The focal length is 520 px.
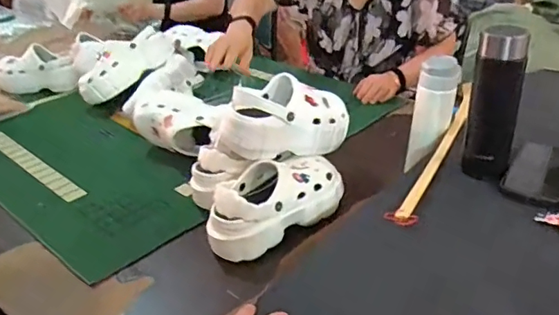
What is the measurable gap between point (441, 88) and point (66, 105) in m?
0.862

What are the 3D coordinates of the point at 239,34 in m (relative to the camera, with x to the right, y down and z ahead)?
(-0.089, -0.268, 1.131)

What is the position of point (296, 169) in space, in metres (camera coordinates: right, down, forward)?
(0.027, 0.019, 0.835)

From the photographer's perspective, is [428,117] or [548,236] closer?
[548,236]

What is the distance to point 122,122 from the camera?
1251mm

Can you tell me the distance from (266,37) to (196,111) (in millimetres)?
1331

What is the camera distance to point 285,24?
267.7 cm

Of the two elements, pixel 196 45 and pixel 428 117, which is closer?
pixel 428 117

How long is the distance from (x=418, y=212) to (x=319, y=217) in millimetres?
202

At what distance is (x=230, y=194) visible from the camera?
0.763 meters

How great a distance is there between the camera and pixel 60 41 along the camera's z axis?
212.5 cm

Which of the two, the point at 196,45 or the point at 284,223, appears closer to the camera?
the point at 284,223

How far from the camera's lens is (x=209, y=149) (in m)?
0.885

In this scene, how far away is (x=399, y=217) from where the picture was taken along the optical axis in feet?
2.133

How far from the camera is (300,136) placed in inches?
33.30

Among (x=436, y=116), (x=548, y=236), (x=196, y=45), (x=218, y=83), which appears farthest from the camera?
(x=196, y=45)

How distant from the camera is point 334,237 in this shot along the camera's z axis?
0.650 metres

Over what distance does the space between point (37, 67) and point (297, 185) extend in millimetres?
880

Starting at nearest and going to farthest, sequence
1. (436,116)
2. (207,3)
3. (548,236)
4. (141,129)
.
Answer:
(548,236)
(436,116)
(141,129)
(207,3)

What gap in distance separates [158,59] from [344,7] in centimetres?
52.2

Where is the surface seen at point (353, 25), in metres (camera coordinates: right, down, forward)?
(0.204, -0.363, 1.416)

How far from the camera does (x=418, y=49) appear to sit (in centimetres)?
143.2

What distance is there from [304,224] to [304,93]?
21.7 centimetres
